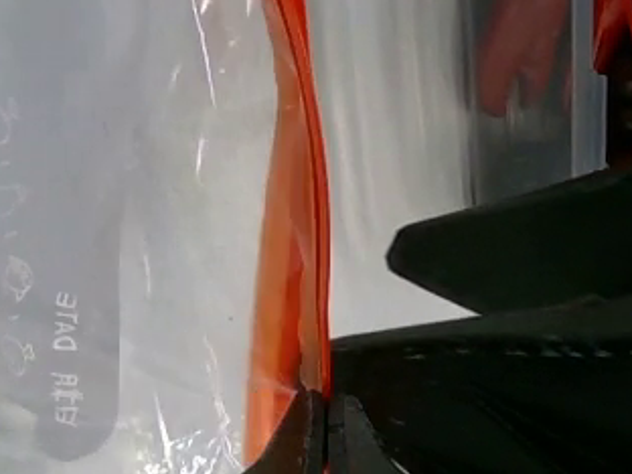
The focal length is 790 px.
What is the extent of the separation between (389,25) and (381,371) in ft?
0.704

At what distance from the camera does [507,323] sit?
145 mm

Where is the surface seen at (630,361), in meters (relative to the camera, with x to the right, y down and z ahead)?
(0.054, 0.021, 0.133)

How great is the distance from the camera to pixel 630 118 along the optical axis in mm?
382

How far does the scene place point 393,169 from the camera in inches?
13.79

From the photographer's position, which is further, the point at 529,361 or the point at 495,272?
the point at 495,272

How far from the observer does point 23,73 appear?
10.09 inches

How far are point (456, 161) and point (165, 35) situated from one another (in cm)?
15.1

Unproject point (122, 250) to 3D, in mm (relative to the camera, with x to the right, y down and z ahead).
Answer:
(-69, 5, 284)

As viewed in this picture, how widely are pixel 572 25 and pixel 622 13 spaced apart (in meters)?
0.112

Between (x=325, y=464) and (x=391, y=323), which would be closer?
(x=325, y=464)

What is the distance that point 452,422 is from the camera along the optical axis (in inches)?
5.91

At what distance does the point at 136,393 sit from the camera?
297 mm

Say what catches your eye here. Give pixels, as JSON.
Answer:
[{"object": "zipper strip", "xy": [292, 199]}]

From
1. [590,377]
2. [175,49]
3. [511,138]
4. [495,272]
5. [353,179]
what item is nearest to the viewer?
[590,377]

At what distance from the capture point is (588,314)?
0.136 metres

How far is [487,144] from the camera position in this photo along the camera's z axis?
0.378 meters

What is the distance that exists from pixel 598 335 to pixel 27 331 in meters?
0.202
